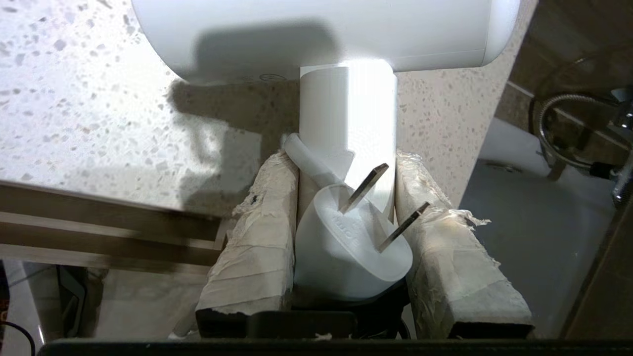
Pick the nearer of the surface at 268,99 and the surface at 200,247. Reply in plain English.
It looks like the surface at 268,99 is nearer.
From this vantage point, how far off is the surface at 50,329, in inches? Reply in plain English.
Around 28.6 in.
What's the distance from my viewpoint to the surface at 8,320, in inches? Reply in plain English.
It's roughly 26.7 in from the lens.
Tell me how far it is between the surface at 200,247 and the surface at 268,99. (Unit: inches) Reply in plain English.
The distance is about 21.7 in.
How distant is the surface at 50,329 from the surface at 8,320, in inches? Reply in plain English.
I'd say 3.2 in.
